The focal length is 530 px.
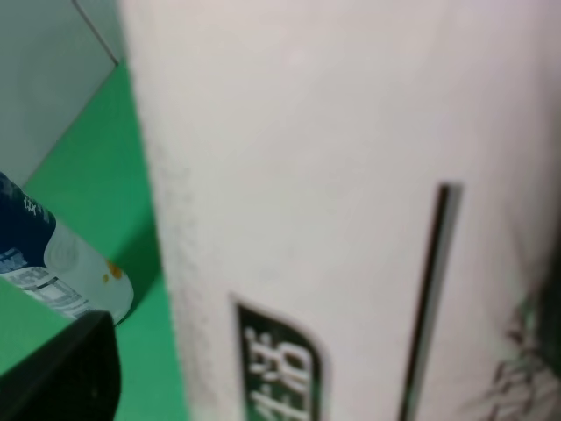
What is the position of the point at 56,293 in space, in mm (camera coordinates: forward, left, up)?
(356, 147, -57)

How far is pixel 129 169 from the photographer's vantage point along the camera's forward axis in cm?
48.4

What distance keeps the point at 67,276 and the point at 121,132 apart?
0.659 ft

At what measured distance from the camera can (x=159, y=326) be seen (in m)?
0.381

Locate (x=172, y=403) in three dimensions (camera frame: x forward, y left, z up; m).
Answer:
(0.347, 0.069, -0.126)

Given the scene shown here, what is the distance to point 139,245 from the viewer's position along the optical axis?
43.1 centimetres

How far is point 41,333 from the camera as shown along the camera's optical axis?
0.405 metres

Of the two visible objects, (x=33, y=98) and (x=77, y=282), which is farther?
(x=33, y=98)

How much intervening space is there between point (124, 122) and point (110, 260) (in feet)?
0.512

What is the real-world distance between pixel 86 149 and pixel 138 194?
9.4cm

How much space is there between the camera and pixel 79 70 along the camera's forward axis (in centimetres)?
57.7

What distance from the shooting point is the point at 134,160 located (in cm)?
48.8

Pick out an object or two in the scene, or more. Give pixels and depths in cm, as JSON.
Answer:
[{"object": "white blue bottle", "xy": [61, 273], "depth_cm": 34.9}]

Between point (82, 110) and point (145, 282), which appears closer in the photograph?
point (145, 282)

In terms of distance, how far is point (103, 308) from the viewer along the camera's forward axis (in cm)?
38.5

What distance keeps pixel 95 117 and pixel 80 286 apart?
9.10 inches

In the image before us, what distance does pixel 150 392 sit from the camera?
0.355 metres

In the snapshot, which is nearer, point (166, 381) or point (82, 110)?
point (166, 381)
